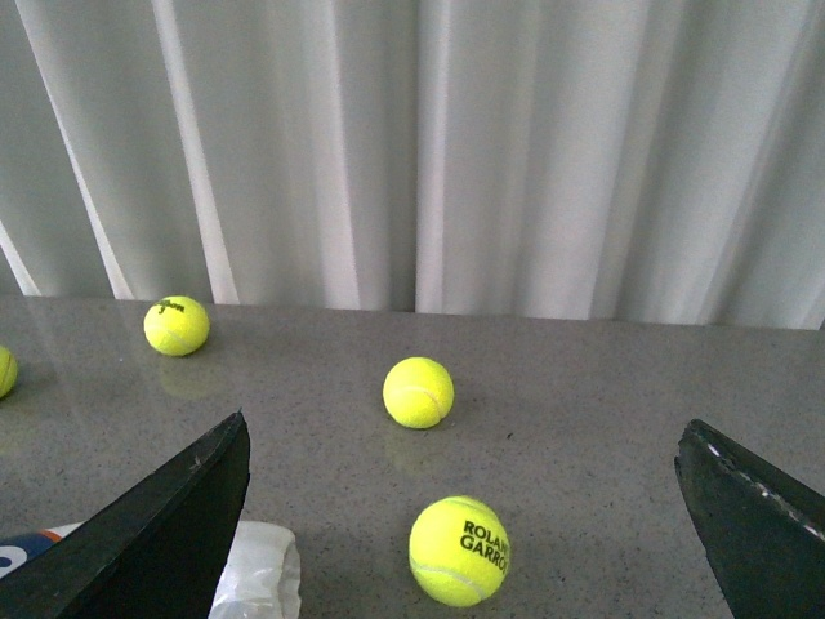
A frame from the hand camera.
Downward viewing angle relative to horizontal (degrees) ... 30
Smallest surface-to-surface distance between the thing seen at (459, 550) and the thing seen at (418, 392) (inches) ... 4.8
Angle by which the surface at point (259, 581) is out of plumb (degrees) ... 79
